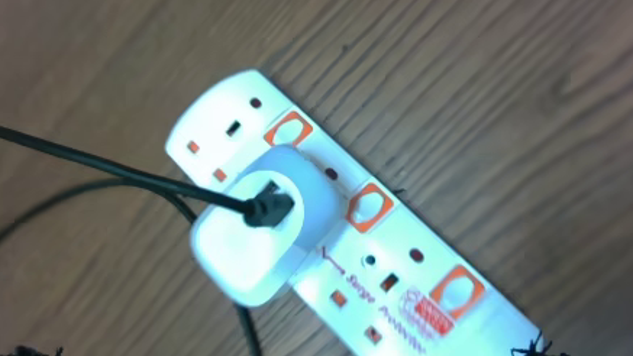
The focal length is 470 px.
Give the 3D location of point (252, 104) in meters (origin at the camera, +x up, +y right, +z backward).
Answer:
(0.037, -0.033, -0.242)

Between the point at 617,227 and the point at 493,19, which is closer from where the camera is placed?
the point at 617,227

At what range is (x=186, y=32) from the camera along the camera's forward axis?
0.286 meters

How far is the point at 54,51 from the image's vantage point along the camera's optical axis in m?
0.313

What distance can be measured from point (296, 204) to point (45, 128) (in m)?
0.214

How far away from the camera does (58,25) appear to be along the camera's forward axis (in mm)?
314

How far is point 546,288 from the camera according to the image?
0.717 ft

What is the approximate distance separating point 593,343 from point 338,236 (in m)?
0.122

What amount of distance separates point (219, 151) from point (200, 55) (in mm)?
73

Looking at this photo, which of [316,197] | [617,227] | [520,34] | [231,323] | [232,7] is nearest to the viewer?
[316,197]

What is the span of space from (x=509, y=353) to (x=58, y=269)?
26.6 cm

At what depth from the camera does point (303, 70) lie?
263 millimetres

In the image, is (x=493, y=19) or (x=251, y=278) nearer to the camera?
(x=251, y=278)

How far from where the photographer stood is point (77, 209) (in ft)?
0.962

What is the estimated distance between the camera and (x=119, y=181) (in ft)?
0.936

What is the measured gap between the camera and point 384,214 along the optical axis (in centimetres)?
22.1

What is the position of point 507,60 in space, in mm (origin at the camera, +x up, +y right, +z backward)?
(57, 92, -236)

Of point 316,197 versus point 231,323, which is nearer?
point 316,197

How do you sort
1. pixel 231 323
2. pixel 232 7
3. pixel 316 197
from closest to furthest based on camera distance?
pixel 316 197, pixel 231 323, pixel 232 7

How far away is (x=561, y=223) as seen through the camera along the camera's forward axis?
22.1 cm

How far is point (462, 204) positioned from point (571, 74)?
77mm

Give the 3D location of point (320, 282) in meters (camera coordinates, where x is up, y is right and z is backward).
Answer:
(-0.050, 0.002, -0.220)

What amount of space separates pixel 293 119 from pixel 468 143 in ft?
0.285
